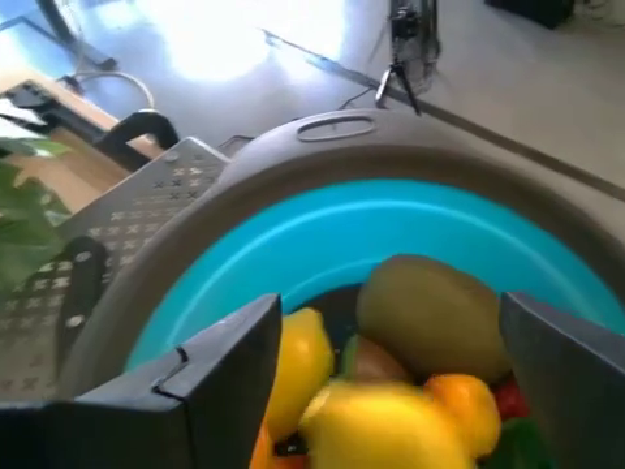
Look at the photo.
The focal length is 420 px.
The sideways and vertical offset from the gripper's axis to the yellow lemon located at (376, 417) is 0.5 cm left and 3.4 cm down.
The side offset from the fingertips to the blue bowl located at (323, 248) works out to 2.7 cm left.
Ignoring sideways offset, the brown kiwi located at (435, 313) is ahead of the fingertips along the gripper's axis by 4.9 cm.
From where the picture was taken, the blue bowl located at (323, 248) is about 19.4 cm away.
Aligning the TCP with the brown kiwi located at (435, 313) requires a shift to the right.
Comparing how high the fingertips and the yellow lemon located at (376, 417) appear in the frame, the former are higher.
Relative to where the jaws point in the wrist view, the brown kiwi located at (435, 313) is 3.2 cm down.
